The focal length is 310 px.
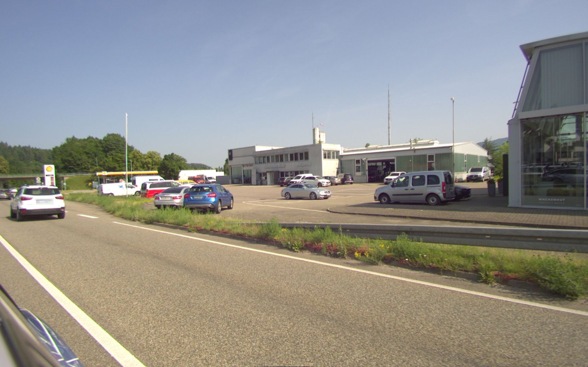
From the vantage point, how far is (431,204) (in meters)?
15.7

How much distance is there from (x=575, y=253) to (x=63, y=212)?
648 inches

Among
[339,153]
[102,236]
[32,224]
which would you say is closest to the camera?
[102,236]

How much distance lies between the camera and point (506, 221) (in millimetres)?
10417

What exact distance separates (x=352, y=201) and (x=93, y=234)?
17.5 metres

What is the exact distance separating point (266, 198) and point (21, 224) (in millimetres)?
20261

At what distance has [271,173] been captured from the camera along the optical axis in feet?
183

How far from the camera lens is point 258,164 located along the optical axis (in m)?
67.8

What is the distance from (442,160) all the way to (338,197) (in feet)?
66.9

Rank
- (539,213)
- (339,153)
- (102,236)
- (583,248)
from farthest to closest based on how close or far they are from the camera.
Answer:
(339,153) → (539,213) → (102,236) → (583,248)

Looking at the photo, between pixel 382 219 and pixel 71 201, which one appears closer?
pixel 382 219

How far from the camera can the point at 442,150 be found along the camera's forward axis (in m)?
41.2

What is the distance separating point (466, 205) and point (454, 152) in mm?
28542

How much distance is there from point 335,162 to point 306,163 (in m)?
4.88

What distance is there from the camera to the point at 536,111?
39.7 feet

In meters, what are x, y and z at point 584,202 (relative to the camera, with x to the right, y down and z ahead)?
(11.11, 0.74, 11.51)

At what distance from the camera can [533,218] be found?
1057 centimetres

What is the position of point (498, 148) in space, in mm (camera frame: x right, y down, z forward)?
(49875, -7815, 73063)

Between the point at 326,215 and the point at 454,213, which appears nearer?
the point at 454,213

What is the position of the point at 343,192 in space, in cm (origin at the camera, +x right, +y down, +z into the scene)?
(614, 113, 3450)

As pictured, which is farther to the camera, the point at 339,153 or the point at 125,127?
the point at 339,153

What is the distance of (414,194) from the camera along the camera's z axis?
53.3 ft

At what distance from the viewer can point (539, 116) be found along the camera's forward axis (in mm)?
12115
